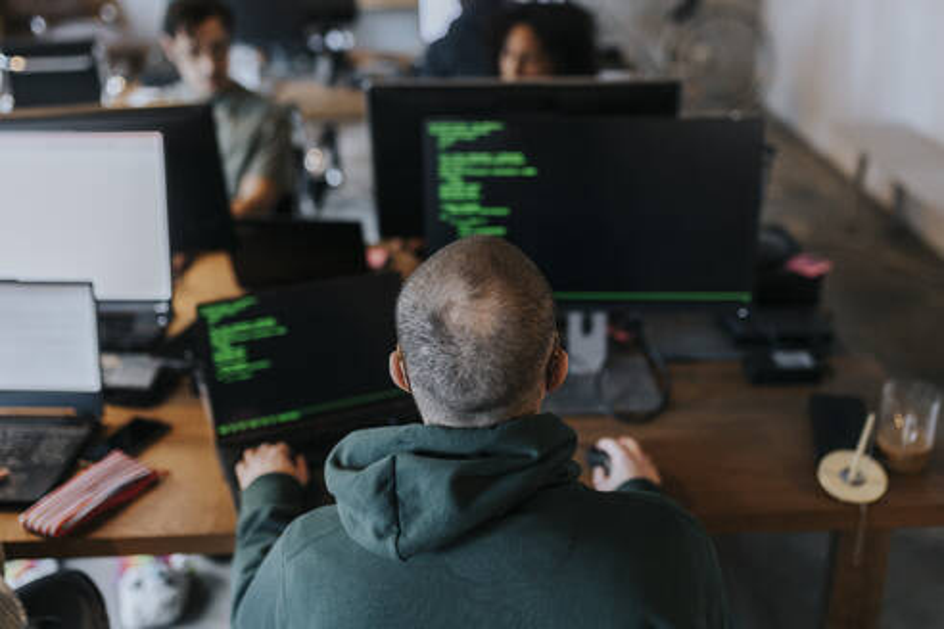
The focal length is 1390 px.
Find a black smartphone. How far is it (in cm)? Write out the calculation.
Pixel: (129, 438)
Edges: (83, 457), (169, 424)
Apparent size = sqrt((169 - 83)^2 + (457 - 424)^2) = 92 px
True size: about 13.6 cm
Distance from the camera = focal length * true size / apparent size = 1390 * 13.6 / 92 = 205.5 cm
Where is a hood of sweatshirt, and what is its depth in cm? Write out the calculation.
Pixel: (442, 480)
Edges: (338, 503), (574, 449)
Apparent size = sqrt((574 - 338)^2 + (503 - 449)^2) = 242 px
True size: about 26.1 cm
Distance from the camera = focal length * true size / apparent size = 1390 * 26.1 / 242 = 149.9 cm
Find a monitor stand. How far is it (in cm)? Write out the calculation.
Pixel: (605, 374)
Edges: (566, 338), (653, 415)
Apparent size = sqrt((653 - 566)^2 + (415 - 338)^2) = 116 px
True size: about 18.1 cm
Distance from the camera = focal length * true size / apparent size = 1390 * 18.1 / 116 = 216.9 cm
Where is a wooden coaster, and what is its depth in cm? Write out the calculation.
Pixel: (849, 488)
Edges: (820, 468), (887, 489)
Apparent size = sqrt((887 - 820)^2 + (489 - 468)^2) = 70 px
True size: about 9.7 cm
Distance from the camera = focal length * true size / apparent size = 1390 * 9.7 / 70 = 192.6 cm
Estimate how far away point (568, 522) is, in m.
1.499
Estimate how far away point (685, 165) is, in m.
2.064
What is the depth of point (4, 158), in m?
2.212
